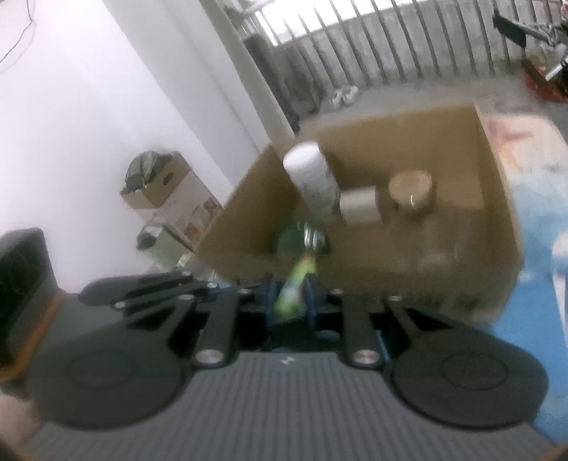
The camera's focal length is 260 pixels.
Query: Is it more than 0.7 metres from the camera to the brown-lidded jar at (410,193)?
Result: no
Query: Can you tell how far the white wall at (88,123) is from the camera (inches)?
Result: 46.4 inches
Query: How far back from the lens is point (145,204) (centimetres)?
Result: 127.7 centimetres
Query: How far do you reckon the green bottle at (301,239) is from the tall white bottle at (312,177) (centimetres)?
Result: 8.4 centimetres
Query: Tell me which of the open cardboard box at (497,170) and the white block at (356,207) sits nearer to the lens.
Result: the open cardboard box
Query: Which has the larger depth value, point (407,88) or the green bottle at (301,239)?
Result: point (407,88)
